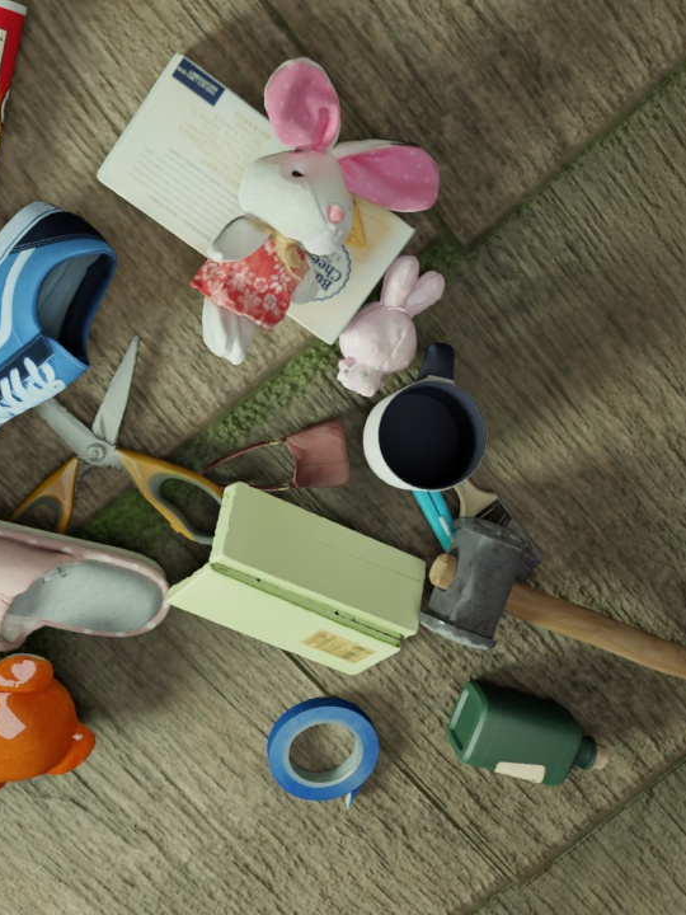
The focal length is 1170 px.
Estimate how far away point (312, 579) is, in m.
0.880
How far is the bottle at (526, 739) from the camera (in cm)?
98.7
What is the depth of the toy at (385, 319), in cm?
87.9
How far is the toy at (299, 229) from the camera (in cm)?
77.7
